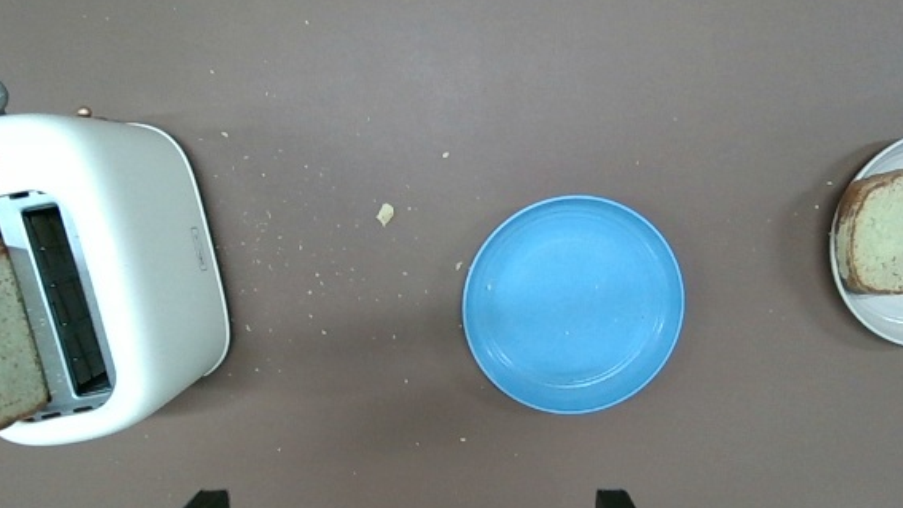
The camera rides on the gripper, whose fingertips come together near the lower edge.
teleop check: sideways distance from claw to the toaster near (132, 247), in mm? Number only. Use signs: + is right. -206
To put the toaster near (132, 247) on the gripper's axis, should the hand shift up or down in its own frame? up
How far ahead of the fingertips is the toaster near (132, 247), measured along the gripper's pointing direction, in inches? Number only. 10.0
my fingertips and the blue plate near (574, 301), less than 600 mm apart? yes
